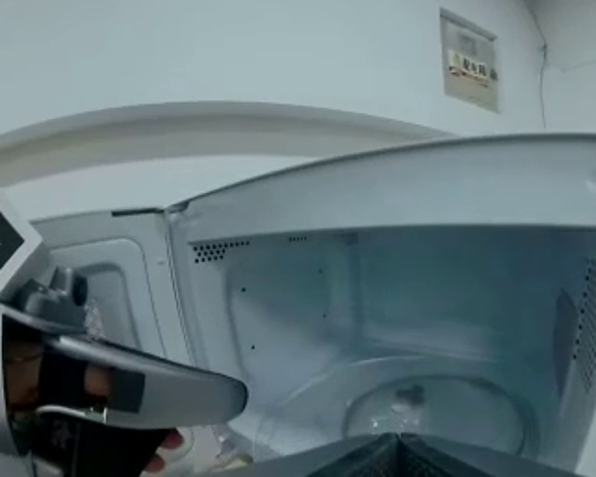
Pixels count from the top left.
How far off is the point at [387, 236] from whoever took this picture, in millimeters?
405 mm.

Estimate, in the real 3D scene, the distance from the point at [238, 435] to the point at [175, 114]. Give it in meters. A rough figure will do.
1.17 m.

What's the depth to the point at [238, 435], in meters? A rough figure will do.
0.24 m.

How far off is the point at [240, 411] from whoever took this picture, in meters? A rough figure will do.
0.13 m.

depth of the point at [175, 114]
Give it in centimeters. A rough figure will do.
111 cm.

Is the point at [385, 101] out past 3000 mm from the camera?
No.

